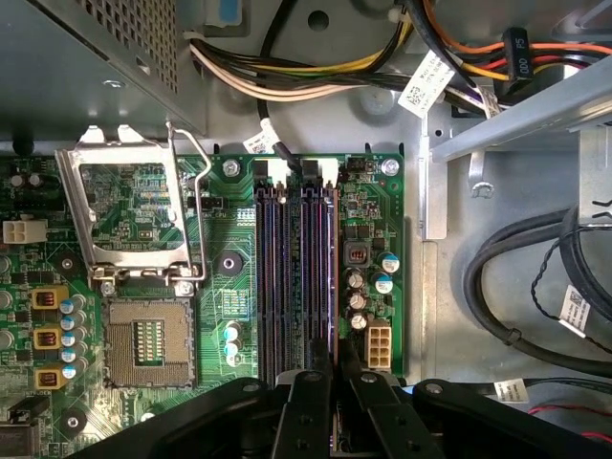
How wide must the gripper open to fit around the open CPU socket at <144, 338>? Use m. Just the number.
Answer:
0.041
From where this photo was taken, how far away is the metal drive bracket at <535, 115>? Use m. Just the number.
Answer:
0.097
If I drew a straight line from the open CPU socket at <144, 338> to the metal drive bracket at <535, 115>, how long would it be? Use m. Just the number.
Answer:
0.175
